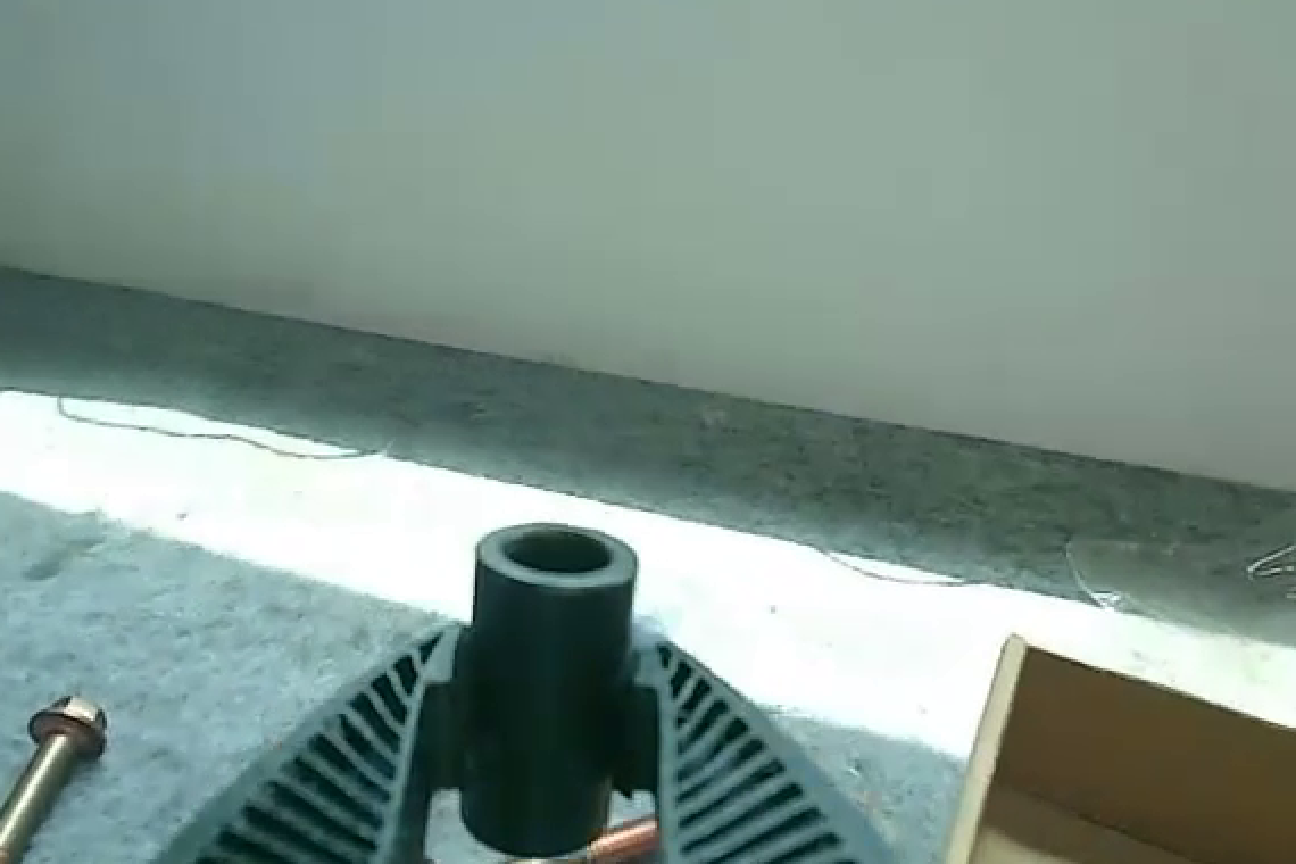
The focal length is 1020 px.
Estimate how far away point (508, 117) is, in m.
0.466
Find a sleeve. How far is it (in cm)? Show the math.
Pixel: (553, 596)
Endpoints: (543, 523), (552, 855)
Size in pixels = √((552 - 543)² + (855 - 523)²) = 332 px
Actual size ≈ 4.1 cm
Distance from the camera = focal length × actual size / size in pixels = 1020 × 4.1 / 332 = 12.6 cm
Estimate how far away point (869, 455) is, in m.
0.445
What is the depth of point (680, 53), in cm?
42.7
